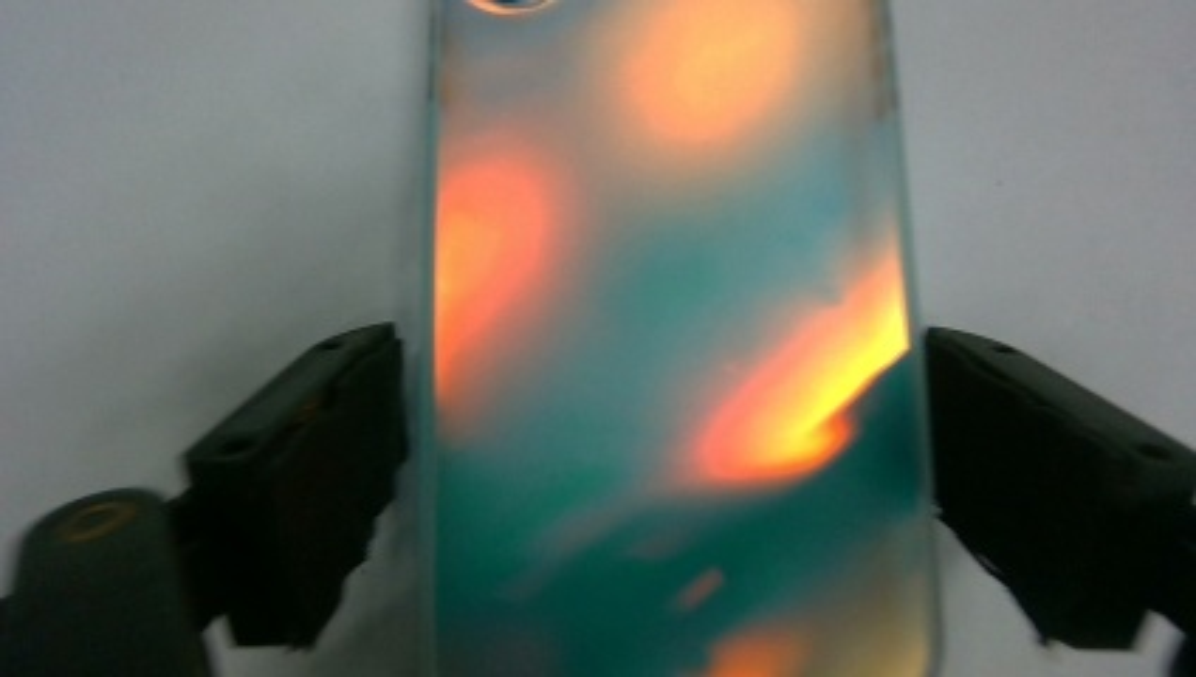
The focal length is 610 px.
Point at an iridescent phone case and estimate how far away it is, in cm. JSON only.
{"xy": [675, 503], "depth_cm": 8.2}
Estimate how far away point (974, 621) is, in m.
0.093
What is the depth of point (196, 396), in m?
0.099
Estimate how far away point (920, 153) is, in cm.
10.4
